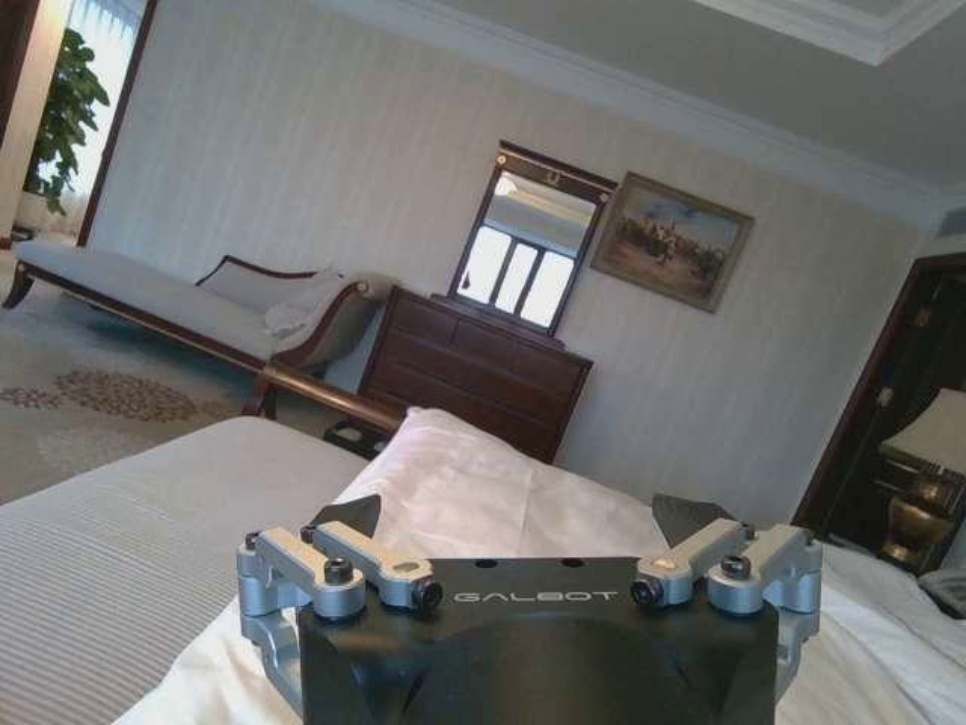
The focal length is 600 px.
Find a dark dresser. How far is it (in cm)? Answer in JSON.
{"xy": [441, 355], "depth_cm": 327.0}
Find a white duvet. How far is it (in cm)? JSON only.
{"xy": [883, 660], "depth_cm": 114.5}
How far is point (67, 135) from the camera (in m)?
4.62
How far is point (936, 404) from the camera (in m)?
2.32
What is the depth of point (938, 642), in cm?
123.9
